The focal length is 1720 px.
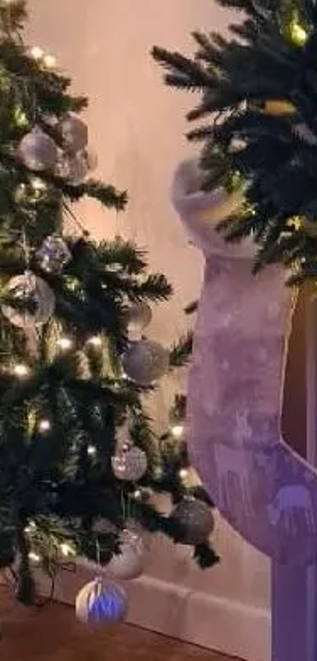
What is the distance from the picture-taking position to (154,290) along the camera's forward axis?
9.72 feet

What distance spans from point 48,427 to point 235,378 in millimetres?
466

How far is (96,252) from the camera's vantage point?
2936 mm

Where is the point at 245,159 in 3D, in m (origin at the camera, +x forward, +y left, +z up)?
(2.33, -0.12, 0.23)

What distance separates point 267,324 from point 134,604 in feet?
3.68

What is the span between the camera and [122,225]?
11.2 ft

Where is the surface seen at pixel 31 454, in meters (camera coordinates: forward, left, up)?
(2.86, 0.21, -0.20)

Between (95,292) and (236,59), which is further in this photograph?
(95,292)

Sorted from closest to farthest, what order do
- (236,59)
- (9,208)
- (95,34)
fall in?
(236,59) → (9,208) → (95,34)

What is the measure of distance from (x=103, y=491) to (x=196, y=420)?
463 millimetres

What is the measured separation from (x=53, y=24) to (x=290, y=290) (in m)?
1.27

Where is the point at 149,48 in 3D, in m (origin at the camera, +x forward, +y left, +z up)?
(3.30, 0.02, 0.55)

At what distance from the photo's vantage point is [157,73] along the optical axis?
3292 mm

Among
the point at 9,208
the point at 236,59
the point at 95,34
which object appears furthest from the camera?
the point at 95,34

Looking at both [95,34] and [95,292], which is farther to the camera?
[95,34]

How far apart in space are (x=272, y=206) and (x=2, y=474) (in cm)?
80

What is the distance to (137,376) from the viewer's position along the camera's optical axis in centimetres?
292

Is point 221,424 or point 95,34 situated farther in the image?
point 95,34

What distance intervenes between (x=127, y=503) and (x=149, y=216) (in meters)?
0.64

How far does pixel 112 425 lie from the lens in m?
2.92

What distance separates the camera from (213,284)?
2541mm

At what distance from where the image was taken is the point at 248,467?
8.20ft

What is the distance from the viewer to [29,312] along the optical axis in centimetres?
278
